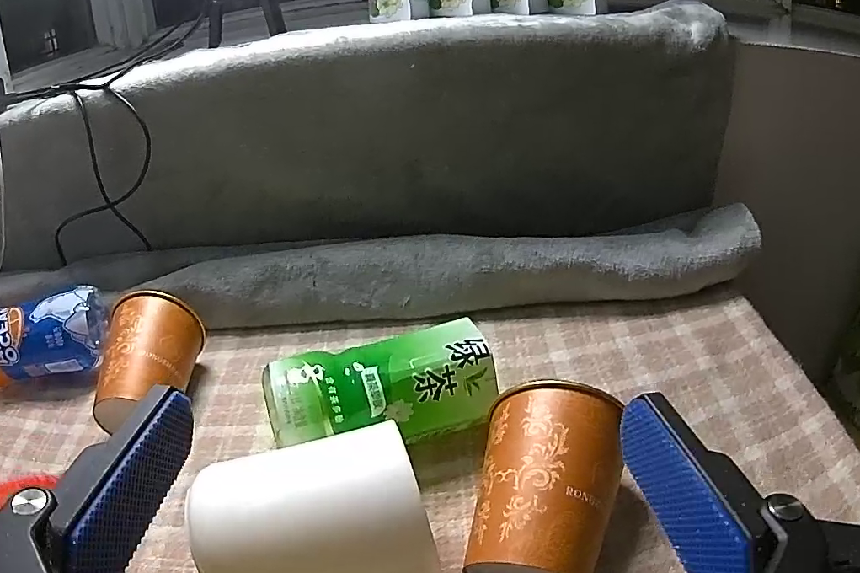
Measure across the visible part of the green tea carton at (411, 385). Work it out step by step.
True span: about 11.3 cm
Endpoints: (269, 416), (493, 368)
Span in pixels = sqrt((493 - 269)^2 + (416 - 368)^2) = 229 px
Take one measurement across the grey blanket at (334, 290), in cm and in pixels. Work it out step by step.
True span: about 5.6 cm
Endpoints: (331, 242), (337, 320)
Span in pixels = sqrt((337 - 331)^2 + (320 - 242)^2) = 78 px
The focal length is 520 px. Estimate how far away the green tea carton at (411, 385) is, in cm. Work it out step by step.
Depth = focal length * true span / span in pixels = 520 * 11.3 / 229 = 25.7 cm
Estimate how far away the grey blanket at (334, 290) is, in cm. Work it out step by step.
Depth = focal length * true span / span in pixels = 520 * 5.6 / 78 = 37.3 cm
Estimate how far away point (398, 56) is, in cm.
33.5
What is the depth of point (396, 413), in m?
0.244
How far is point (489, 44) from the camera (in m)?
0.330
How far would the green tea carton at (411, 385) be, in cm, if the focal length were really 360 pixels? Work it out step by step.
Depth = focal length * true span / span in pixels = 360 * 11.3 / 229 = 17.8 cm
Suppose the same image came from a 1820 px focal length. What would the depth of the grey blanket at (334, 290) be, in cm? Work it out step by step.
Depth = focal length * true span / span in pixels = 1820 * 5.6 / 78 = 130.7 cm
